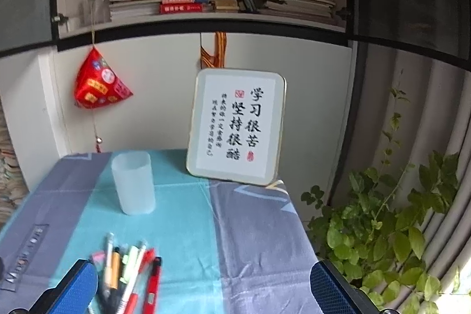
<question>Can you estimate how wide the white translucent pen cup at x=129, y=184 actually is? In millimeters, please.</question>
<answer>65 mm.</answer>
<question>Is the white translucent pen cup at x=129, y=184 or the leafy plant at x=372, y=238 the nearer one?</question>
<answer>The white translucent pen cup.</answer>
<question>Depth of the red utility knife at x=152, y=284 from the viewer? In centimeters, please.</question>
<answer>31.7 cm.</answer>
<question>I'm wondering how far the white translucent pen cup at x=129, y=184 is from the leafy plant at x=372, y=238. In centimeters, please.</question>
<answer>55.7 cm.</answer>
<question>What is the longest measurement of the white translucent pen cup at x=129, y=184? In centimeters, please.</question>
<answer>11.5 cm.</answer>
